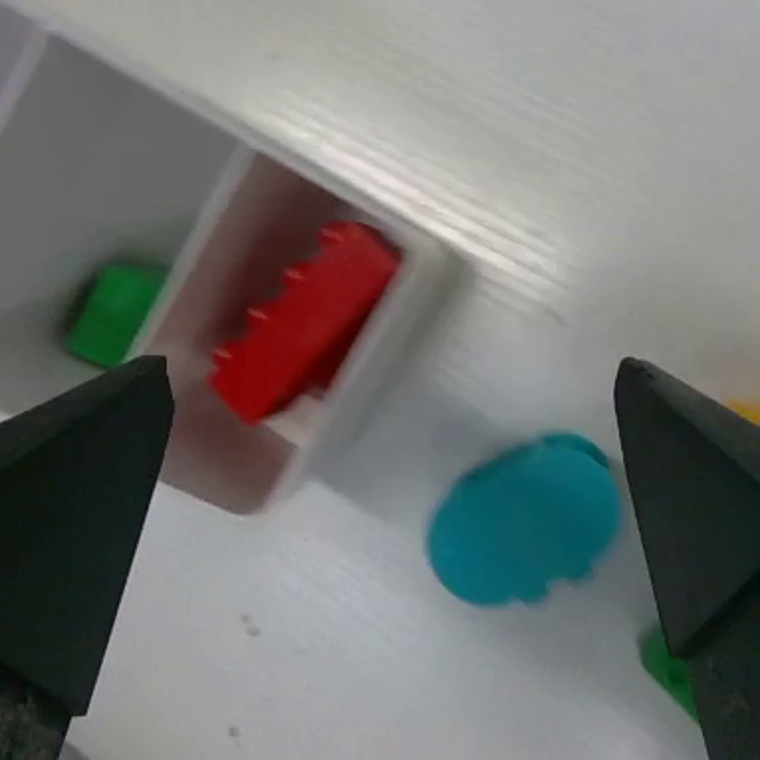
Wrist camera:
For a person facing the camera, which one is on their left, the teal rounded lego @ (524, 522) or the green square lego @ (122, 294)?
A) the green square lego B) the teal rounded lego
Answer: B
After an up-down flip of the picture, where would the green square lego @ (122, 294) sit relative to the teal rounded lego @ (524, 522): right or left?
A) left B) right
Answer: A
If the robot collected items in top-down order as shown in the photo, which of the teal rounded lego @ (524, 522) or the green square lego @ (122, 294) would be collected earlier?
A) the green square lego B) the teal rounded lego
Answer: A
